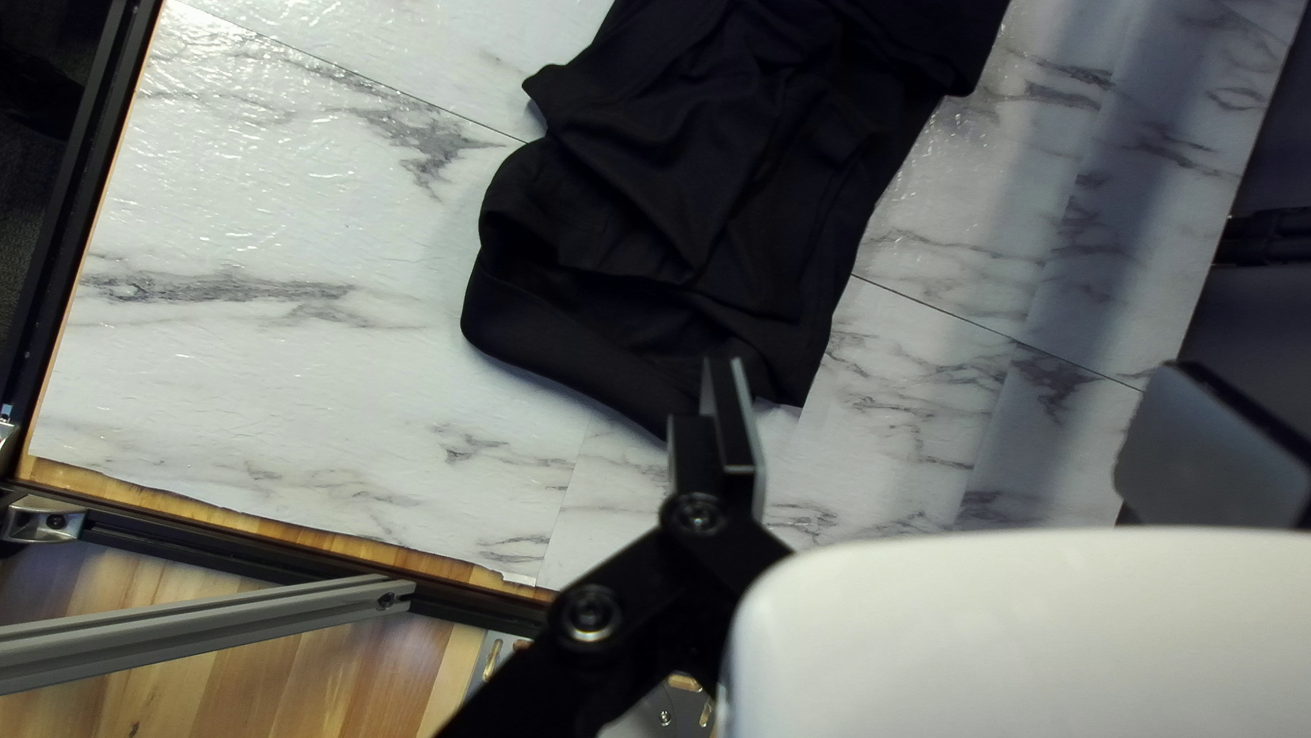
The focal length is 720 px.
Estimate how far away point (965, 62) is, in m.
0.501
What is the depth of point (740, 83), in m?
0.456
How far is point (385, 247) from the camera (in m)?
0.440
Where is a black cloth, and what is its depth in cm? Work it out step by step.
Position in the image: (735, 111)
Endpoints: (535, 75), (862, 232)
Size in pixels = √((862 − 535)² + (232 − 75)²) = 363 px
Real size ≈ 24.3 cm
Depth = focal length × real size ÷ size in pixels = 720 × 24.3 ÷ 363 = 48.2 cm
